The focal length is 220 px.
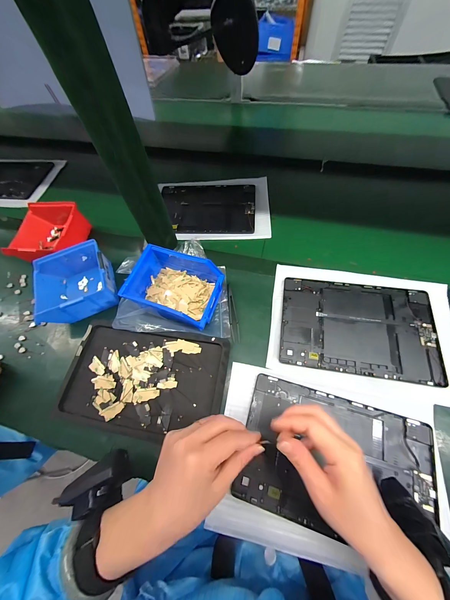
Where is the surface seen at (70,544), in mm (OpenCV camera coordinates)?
(-149, 236, 213)

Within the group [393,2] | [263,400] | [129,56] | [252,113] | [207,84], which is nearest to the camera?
[263,400]

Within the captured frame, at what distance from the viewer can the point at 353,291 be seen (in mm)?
395

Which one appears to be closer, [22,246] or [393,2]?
[22,246]

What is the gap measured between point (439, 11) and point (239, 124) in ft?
6.716

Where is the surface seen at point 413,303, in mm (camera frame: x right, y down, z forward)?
(322, 6, 377)

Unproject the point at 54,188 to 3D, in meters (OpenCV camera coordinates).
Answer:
(-0.544, -0.355, 0.702)

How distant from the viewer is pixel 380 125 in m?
0.763

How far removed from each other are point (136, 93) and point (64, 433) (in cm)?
67.9

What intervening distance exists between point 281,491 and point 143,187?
447 millimetres

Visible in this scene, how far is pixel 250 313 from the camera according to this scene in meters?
0.392

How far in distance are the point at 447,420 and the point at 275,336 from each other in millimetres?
252

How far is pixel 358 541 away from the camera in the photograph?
171 millimetres

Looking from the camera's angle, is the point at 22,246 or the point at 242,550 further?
the point at 22,246

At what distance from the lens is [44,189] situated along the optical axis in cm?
68.1

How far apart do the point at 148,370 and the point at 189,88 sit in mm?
1247

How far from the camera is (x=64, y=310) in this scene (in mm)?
388

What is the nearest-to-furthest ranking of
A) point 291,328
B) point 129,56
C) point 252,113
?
point 291,328, point 129,56, point 252,113

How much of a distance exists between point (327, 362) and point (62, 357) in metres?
0.465

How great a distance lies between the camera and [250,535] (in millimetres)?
280

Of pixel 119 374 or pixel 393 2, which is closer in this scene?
pixel 119 374

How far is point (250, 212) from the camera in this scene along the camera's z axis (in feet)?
1.691

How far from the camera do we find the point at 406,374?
0.332 metres
